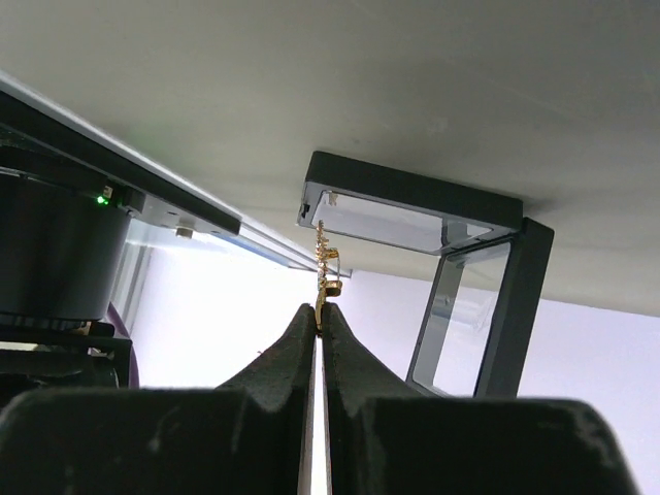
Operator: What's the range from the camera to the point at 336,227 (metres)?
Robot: Approximately 0.176 metres.
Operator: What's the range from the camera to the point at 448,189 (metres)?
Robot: Approximately 0.125 metres.
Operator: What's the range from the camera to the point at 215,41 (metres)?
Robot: Approximately 0.077 metres.
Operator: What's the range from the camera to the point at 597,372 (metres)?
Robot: Approximately 0.344 metres.
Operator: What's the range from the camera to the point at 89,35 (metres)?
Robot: Approximately 0.084 metres.
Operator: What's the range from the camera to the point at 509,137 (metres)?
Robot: Approximately 0.091 metres.
